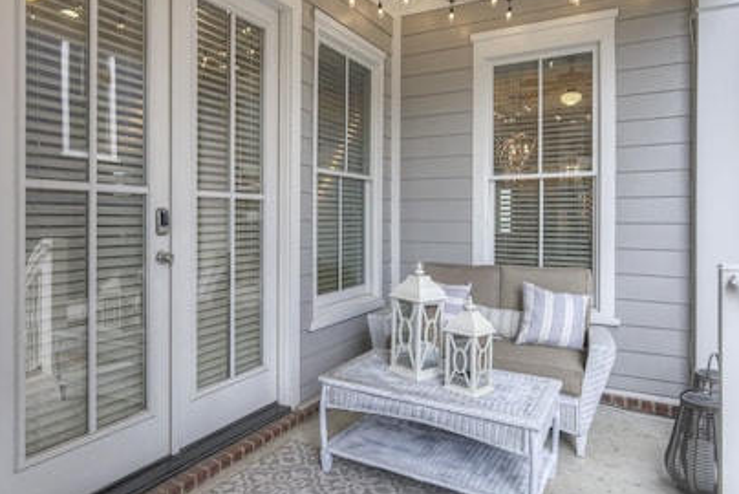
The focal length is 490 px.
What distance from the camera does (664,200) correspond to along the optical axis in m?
3.37

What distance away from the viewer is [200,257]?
8.26ft

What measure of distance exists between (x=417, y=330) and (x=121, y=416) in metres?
1.38

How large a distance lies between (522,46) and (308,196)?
2.04m

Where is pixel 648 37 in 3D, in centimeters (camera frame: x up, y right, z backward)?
(142, 187, -334)

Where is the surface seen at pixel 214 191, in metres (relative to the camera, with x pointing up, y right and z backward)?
(0.30, -0.82, -2.57)

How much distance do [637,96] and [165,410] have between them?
3476 millimetres

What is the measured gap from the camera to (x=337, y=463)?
99.7 inches

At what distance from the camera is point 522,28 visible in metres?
3.70

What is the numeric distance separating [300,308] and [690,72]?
293cm

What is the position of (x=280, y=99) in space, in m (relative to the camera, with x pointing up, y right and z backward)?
(0.90, -0.55, -2.94)

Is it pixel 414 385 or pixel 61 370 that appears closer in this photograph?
pixel 61 370

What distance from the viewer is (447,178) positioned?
405 cm

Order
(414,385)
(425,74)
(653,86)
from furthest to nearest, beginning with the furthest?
1. (425,74)
2. (653,86)
3. (414,385)

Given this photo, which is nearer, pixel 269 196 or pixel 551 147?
pixel 269 196

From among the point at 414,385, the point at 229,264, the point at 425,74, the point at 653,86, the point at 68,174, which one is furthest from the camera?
the point at 425,74

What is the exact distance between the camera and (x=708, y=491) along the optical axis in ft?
7.44

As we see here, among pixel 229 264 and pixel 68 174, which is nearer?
pixel 68 174

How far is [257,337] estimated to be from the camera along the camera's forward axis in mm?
2937

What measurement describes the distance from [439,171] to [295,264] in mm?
1643

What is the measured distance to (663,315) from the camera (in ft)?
11.2

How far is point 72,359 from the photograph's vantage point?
197cm

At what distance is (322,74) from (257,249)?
1332mm
